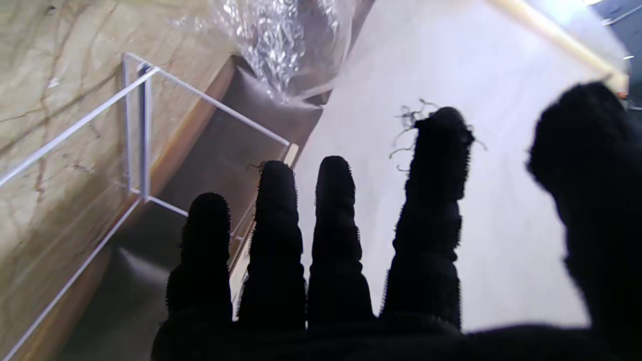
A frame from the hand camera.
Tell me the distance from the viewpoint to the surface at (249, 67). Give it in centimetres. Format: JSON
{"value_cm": 57.5}
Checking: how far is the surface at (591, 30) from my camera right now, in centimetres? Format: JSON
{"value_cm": 91.3}
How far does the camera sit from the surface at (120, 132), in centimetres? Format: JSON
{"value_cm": 31.7}
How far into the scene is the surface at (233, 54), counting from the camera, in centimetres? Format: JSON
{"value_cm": 56.8}
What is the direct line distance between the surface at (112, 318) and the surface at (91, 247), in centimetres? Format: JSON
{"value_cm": 10.7}
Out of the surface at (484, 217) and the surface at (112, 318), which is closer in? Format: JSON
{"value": "surface at (112, 318)"}
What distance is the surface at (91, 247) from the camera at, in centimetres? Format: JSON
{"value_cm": 39.4}
